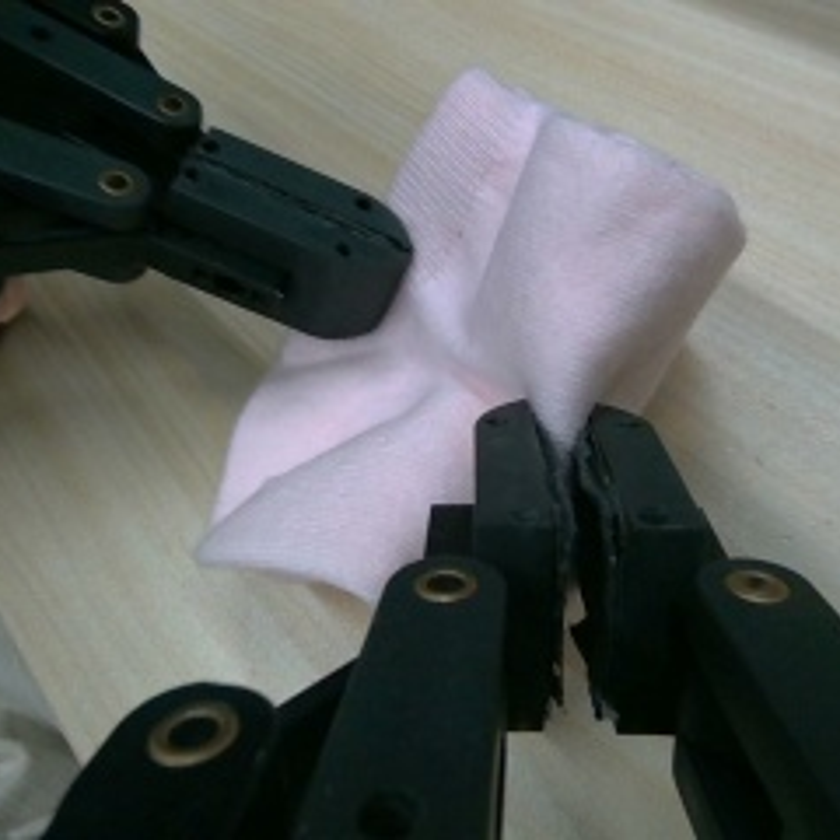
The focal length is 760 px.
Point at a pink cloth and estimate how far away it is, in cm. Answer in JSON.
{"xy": [579, 236], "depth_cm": 9.1}
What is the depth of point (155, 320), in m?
0.182
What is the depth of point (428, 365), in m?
0.112
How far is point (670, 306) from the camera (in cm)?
9.3
